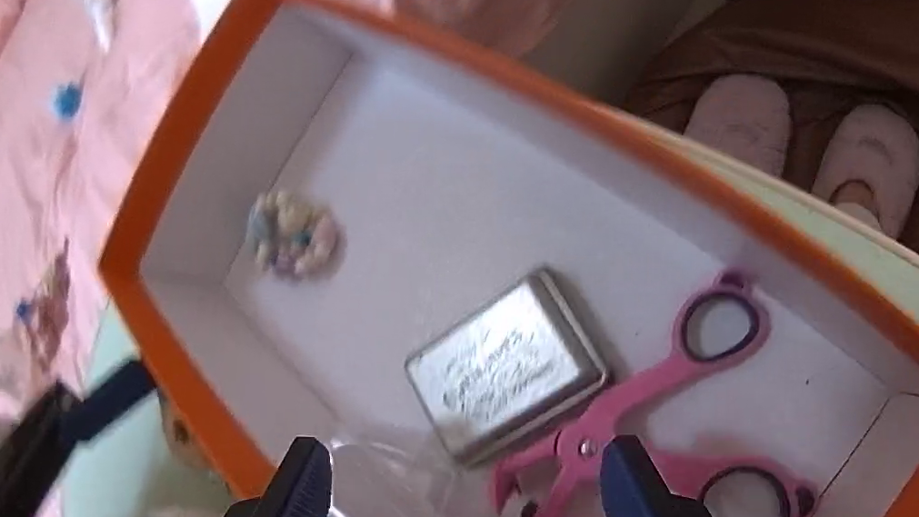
**Question:** Compared with the spot now at the image centre, does the scissors slip out of the picture later or earlier when the camera turns left?
**Answer:** earlier

**Question:** To centre the scissors, which direction would be counterproductive to pan, right or left?
**Answer:** left

